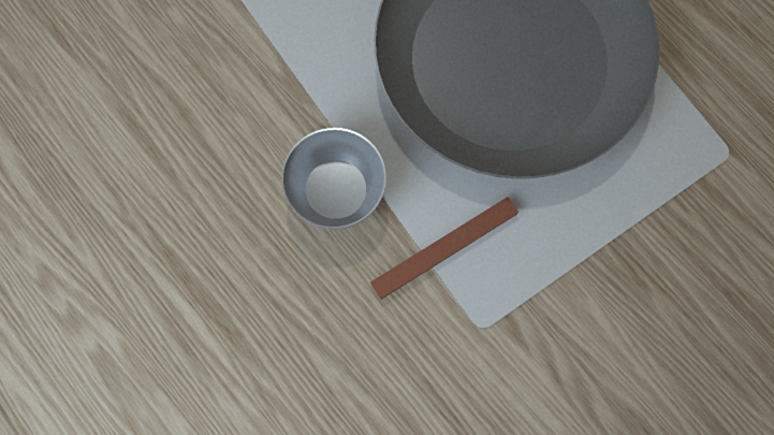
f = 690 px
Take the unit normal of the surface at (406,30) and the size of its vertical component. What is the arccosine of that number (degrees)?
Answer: 28 deg.
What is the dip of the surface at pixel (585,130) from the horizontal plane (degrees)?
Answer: 27 deg.
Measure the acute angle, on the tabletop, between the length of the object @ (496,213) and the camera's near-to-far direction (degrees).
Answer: 53 deg.
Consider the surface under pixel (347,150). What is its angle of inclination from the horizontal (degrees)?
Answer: 54 deg.
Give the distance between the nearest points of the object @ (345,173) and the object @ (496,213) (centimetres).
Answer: 4.7 centimetres.
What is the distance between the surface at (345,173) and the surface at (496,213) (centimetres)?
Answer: 13.4 centimetres.
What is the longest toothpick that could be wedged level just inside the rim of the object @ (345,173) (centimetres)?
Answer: 8.3 centimetres.
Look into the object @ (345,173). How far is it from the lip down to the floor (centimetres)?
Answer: 3.3 centimetres.
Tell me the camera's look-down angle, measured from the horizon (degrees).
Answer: 76 deg.
